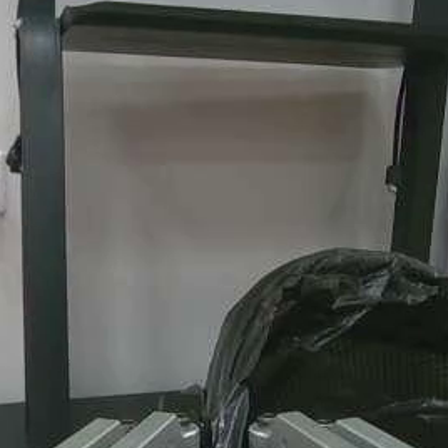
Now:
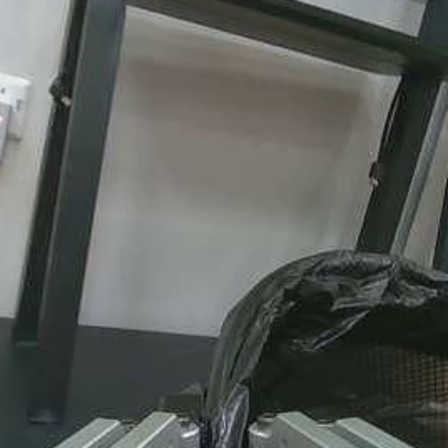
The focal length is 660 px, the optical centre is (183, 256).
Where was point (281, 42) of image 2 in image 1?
[259, 58]
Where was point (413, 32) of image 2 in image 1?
[407, 17]
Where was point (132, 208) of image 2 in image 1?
[136, 262]
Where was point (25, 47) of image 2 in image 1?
out of view
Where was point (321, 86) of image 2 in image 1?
[318, 94]
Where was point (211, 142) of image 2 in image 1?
[208, 178]
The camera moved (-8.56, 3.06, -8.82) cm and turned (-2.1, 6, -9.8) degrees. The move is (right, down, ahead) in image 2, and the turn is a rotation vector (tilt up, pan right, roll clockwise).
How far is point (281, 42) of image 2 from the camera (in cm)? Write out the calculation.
In image 1: (259, 58)
Lens distortion: small
With the camera's turn undone = (259, 58) rotated by (2.1, -6, 9.8) degrees = (225, 43)
Shift in x = 225 − 281 = -56 px
Pixels from centre = 225 − 183 = 42 px
Depth = (focal length × move right − pixels from centre × move ahead) / shift = (660 × (-8.56) − 42 × (-8.82)) / (-56) = (-5649.6 − (-370.44)) / (-56) = -5279.16 / (-56) = 94.3 cm
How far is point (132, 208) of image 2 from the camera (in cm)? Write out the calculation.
In image 1: (136, 262)
Lens distortion: small
With the camera's turn undone = (136, 262) rotated by (2.1, -6, 9.8) degrees = (68, 224)
Shift in x = 68 − 132 = -64 px
Pixels from centre = 68 − 183 = -115 px
Depth = (focal length × move right − pixels from centre × move ahead) / shift = (660 × (-8.56) − (-115) × (-8.82)) / (-64) = (-5649.6 − 1014.3) / (-64) = -6663.9 / (-64) = 104.1 cm
